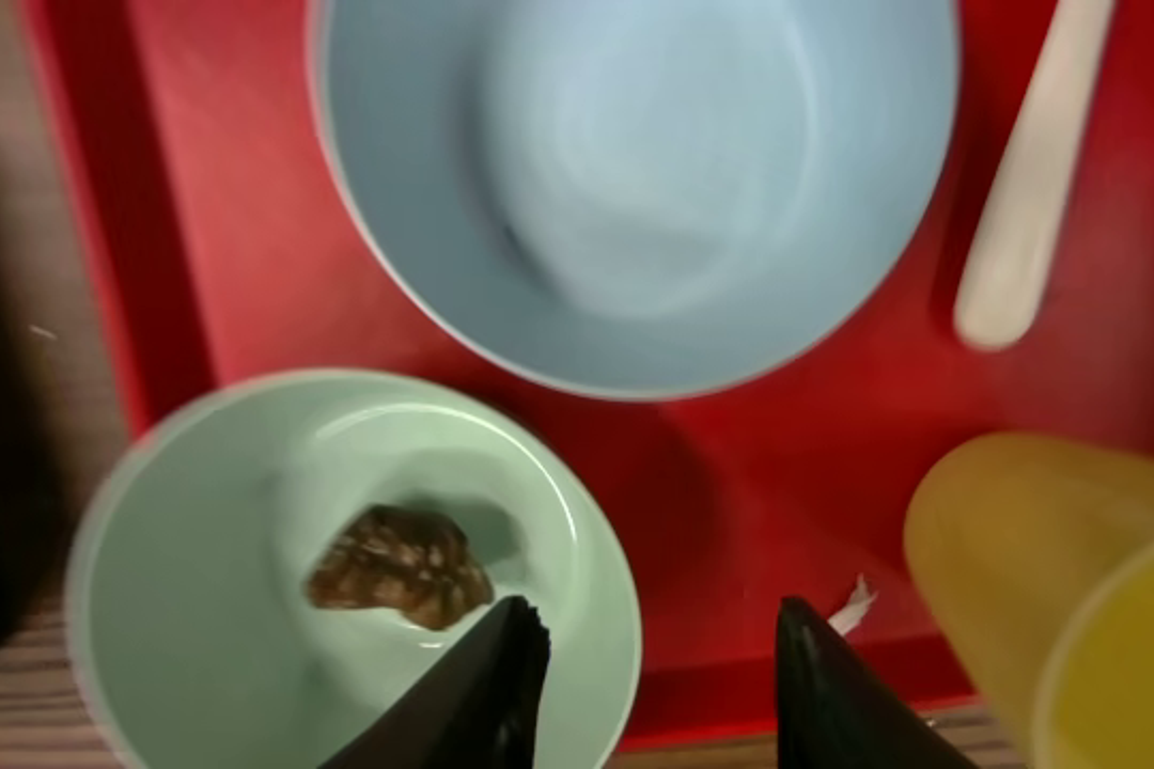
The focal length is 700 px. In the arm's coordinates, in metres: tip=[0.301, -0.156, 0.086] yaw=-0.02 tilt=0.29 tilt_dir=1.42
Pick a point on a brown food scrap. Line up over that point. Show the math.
Brown food scrap: pixel (398, 565)
Where the gripper would land: (641, 450)
Gap right in the picture: about -0.059 m
Gap up in the picture: about -0.021 m
Picture right, in the arm's axes = (cos(yaw), sin(yaw)) = (cos(-0.02), sin(-0.02)) = (1.000, -0.020)
Picture up, in the arm's axes = (-sin(yaw), cos(yaw)) = (0.020, 1.000)
Move = gap right * picture right + gap up * picture up = -0.059 * (1.000, -0.020) + (-0.021) * (0.020, 1.000) = (-0.059, -0.020) m
New position = tip + move = (0.301, -0.156) + (-0.059, -0.020) = (0.242, -0.176) m
Distance to move = sqrt((-0.059)^2 + (-0.020)^2) = 0.062 m
Lined up already (within 0.02 m)? 0.062 >= 0.02, so no
